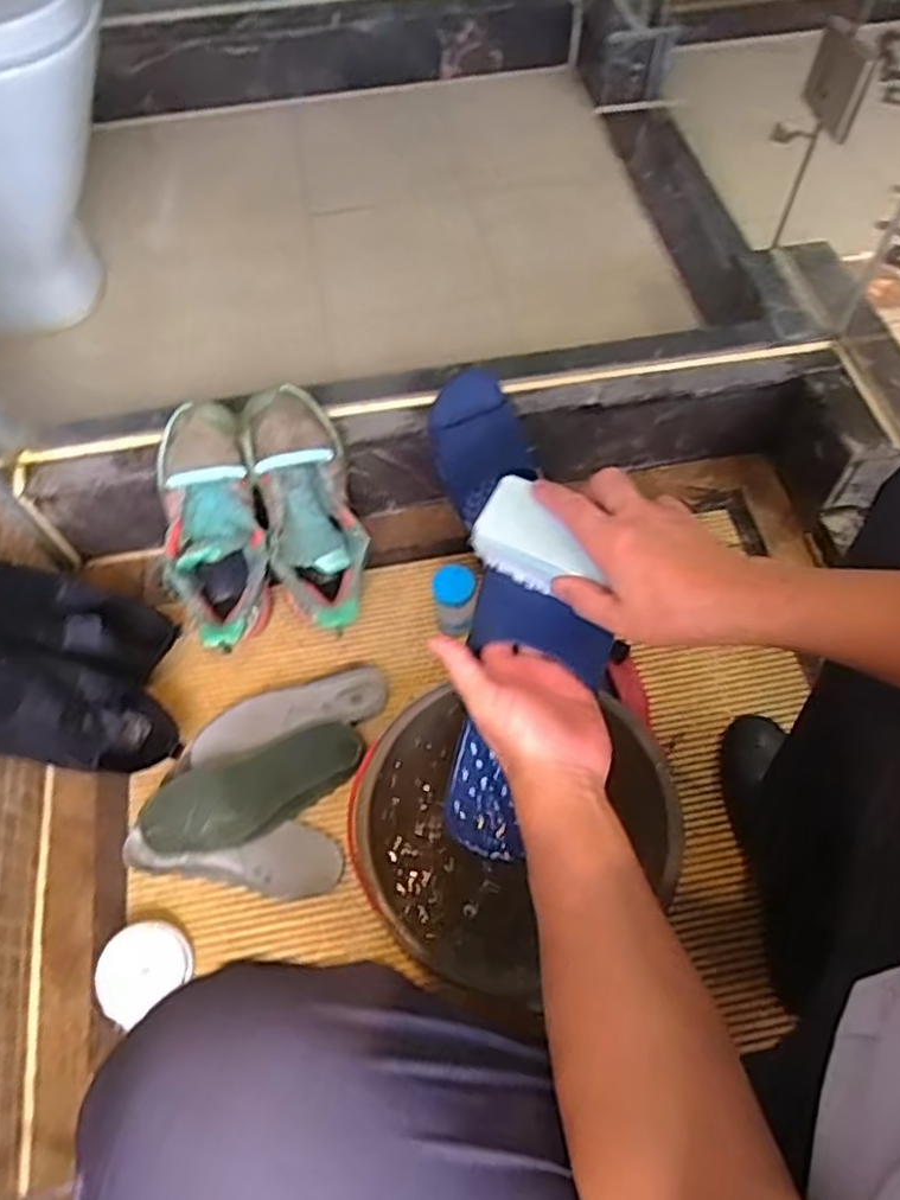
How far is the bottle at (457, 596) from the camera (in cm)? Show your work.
Edge pixels: (456, 562), (449, 636)
True span parallel to the image plane ≈ 8.8 cm
Apparent span = sqrt((456 - 449)^2 + (636 - 562)^2) = 74 px
Focal length ≈ 760 px
Distance = focal length * true span / apparent span = 760 * 8.8 / 74 = 90.4 cm
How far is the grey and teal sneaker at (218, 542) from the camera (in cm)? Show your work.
Edge pixels: (204, 401), (221, 650)
True span parallel to the image plane ≈ 28.4 cm
Apparent span = sqrt((221 - 204)^2 + (650 - 401)^2) = 250 px
Distance = focal length * true span / apparent span = 760 * 28.4 / 250 = 86.3 cm
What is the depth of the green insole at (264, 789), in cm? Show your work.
Edge pixels: (138, 829), (365, 751)
True span parallel to the image plane ≈ 25.9 cm
Apparent span = sqrt((365 - 138)^2 + (829 - 751)^2) = 240 px
Distance = focal length * true span / apparent span = 760 * 25.9 / 240 = 82.0 cm
